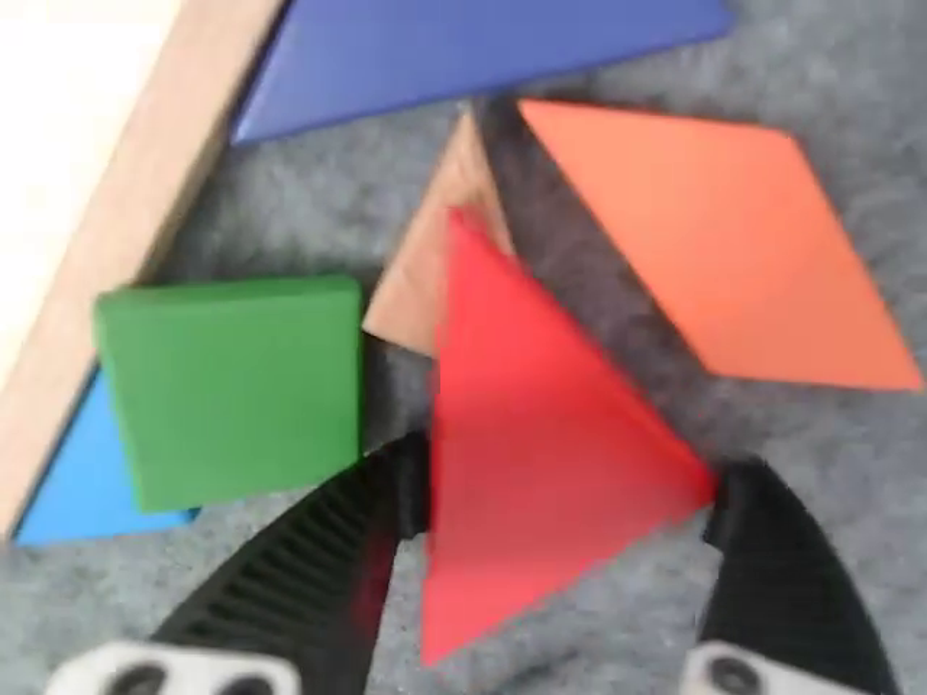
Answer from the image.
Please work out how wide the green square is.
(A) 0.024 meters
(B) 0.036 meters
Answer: B
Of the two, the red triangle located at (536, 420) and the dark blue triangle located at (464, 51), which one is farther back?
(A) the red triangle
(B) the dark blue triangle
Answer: A
